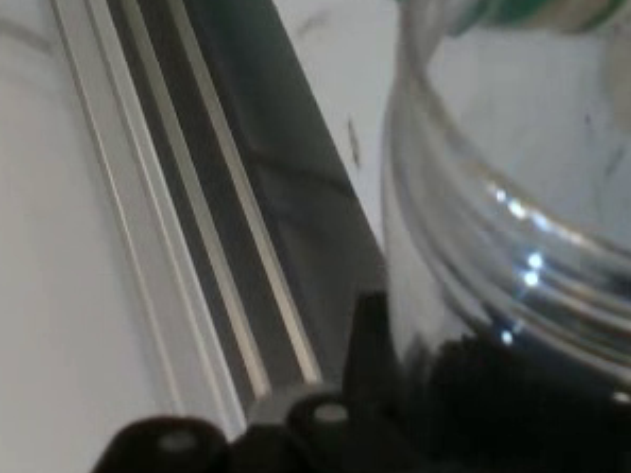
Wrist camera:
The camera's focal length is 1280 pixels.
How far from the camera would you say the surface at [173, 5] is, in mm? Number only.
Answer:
666
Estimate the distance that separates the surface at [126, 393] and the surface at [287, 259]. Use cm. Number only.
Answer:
9.6
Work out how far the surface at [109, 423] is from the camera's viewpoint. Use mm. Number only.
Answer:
592
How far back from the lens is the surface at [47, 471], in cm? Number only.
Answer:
56.5
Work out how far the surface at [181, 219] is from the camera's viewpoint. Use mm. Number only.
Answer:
585
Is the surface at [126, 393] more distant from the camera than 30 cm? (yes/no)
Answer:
yes
